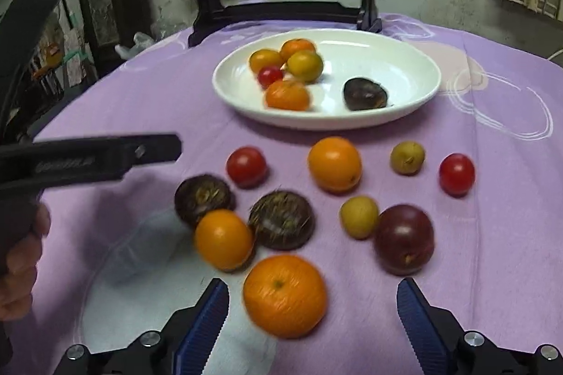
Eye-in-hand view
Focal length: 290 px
1. Determine whether the large orange is wider than 30 millimeters. (yes/no)
yes
2. Which of the dark brown fruit or the purple tablecloth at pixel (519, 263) is the shorter distance from the camera?
purple tablecloth
3. Which is further off, the white oval plate or the large orange?
white oval plate
4. How far from the camera would you say the cherry tomato is? Use mm. Number only.
282
5. The dark purple plum is how far from the camera? Use mm. Number only.
149
